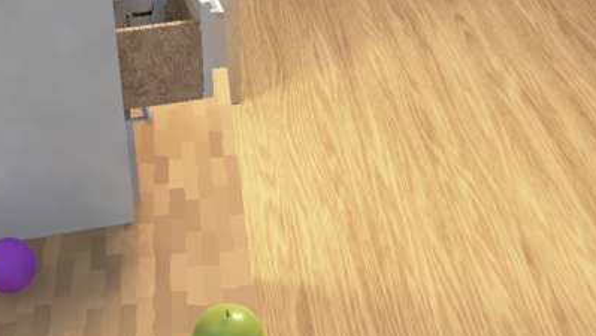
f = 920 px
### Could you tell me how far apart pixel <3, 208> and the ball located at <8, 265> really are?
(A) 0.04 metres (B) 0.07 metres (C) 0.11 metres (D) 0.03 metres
(C) 0.11 metres

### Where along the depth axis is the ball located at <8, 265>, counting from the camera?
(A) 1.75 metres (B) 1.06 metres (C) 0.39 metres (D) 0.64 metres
(B) 1.06 metres

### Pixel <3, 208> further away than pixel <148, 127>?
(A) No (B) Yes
(A) No

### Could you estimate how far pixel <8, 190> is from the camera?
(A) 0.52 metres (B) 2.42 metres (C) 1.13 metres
(C) 1.13 metres

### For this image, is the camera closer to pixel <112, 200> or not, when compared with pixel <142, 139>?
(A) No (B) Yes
(B) Yes

